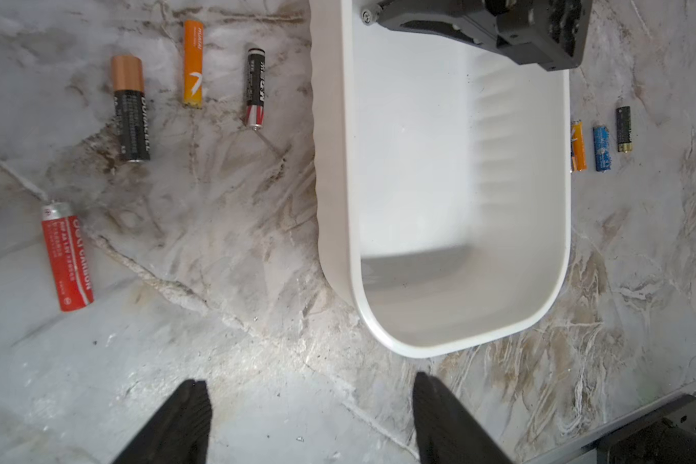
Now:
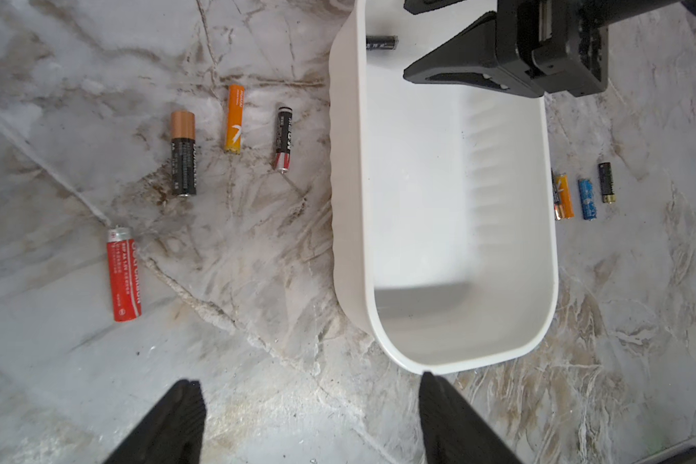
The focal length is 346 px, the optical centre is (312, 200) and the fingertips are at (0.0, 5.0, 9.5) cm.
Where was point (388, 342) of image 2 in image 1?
[377, 325]
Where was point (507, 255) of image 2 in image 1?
[514, 216]
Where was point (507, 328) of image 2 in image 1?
[511, 298]
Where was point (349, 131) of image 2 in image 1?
[331, 82]
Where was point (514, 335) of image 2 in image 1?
[518, 306]
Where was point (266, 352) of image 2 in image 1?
[244, 331]
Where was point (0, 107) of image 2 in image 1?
out of view
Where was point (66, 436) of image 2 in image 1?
[19, 435]
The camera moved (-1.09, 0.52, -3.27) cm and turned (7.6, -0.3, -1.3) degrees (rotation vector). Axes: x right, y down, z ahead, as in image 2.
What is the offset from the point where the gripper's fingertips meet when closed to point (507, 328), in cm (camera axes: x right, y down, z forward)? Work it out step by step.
Match in image 1: (511, 298)
Lens distortion: small
Corrected for the turn = (511, 298) rotated by (-7.6, 0.3, 1.3) degrees = (520, 355)
Parallax in y = 355 − 328 = 27 px
Pixels from centre = 355 − 200 = 155 px
Depth = (focal length × move down − pixels from centre × move ahead) ÷ parallax = (346 × 0.52 − 155 × (-3.27)) ÷ 27 = (179.92 − (-506.85)) ÷ 27 = 686.77 ÷ 27 = 25.4 cm
Right of the camera ≈ 14.3 cm
Down from the camera ≈ 8.8 cm
From the fingertips = (right, down, depth) − fingertips = (14.3, 8.8, 25.4) − (0.0, 5.0, 9.5) = (14.3, 3.8, 15.9) cm
Between the fingers? no
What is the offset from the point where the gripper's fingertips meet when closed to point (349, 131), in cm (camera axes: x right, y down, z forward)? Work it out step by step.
Match in image 1: (331, 82)
Lens distortion: small
Corrected for the turn = (331, 82) rotated by (-7.6, 0.3, 1.3) degrees = (334, 132)
Parallax in x = 334 − 349 = -15 px
Pixels from centre = 334 − 312 = 22 px
Depth = (focal length × move right − pixels from centre × move ahead) ÷ parallax = (346 × (-1.09) − 22 × (-3.27)) ÷ (-15) = (-377.14 − (-71.94)) ÷ (-15) = -305.2 ÷ (-15) = 20.3 cm
Right of the camera ≈ 2.2 cm
Down from the camera ≈ -3.8 cm
From the fingertips = (right, down, depth) − fingertips = (2.2, -3.8, 20.3) − (0.0, 5.0, 9.5) = (2.2, -8.8, 10.8) cm
Between the fingers? no
